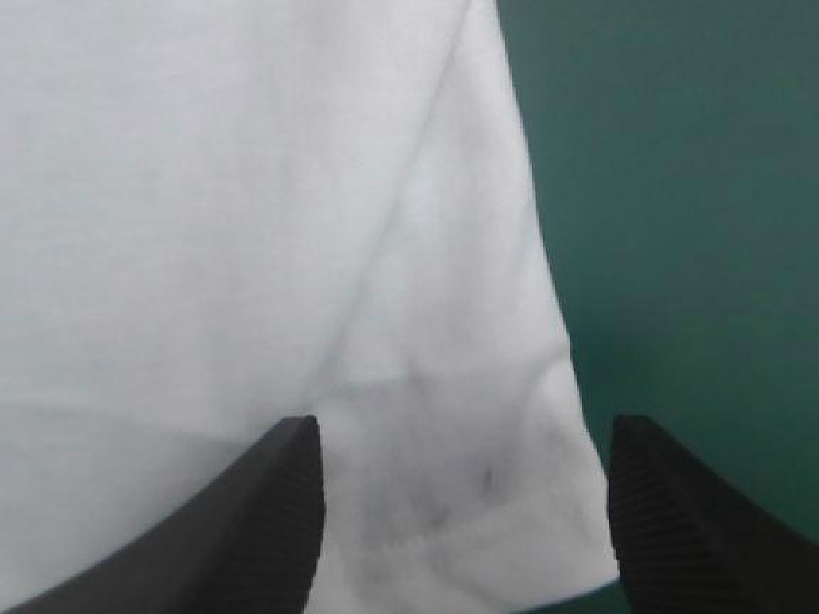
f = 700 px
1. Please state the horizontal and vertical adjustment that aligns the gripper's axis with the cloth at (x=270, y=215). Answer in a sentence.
The gripper should go 3.9 centimeters to the left and 3.5 centimeters up.
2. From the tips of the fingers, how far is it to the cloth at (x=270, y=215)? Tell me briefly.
Estimated at 6.5 centimeters.
